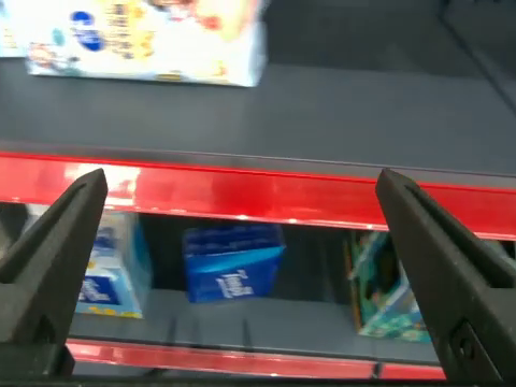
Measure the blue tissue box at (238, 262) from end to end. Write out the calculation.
True span ≈ 12.9 cm
Edge pixels: (186, 266), (278, 259)
Span in pixels = √((278 − 186)² + (266 − 259)²) = 92 px
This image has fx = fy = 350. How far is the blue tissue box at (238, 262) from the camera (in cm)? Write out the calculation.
Distance from the camera = focal length × true span ÷ span in pixels = 350 × 12.9 ÷ 92 = 49.1 cm
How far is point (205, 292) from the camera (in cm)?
54.4
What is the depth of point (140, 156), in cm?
24.4
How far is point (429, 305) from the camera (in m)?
0.10
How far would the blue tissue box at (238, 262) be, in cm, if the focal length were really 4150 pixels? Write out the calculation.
Distance from the camera = focal length × true span ÷ span in pixels = 4150 × 12.9 ÷ 92 = 581.9 cm
